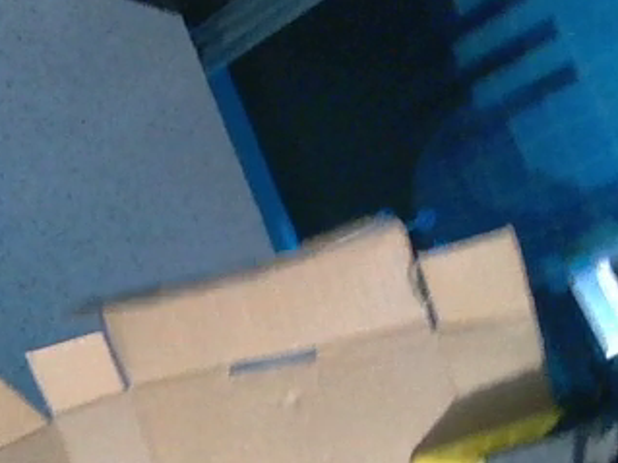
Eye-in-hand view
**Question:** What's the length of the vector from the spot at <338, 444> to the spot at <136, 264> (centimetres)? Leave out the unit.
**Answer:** 28.8

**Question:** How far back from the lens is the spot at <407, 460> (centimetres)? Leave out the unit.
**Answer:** 31.8

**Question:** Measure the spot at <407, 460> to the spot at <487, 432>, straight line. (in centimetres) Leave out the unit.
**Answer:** 3.5

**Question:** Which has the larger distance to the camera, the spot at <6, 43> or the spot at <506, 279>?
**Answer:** spot at <6, 43>

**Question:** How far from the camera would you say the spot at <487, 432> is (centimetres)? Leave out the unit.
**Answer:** 30.7

